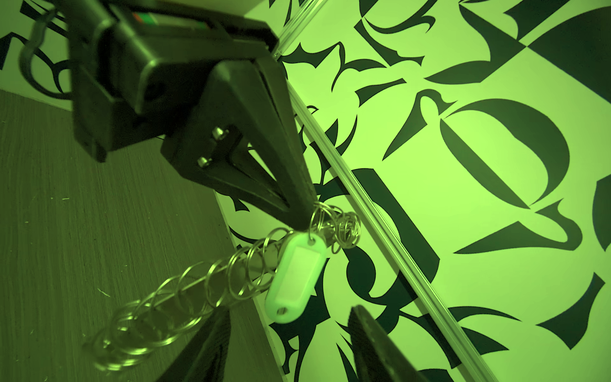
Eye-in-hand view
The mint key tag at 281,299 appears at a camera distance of 11 cm.
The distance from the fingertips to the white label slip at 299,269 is 2 cm.
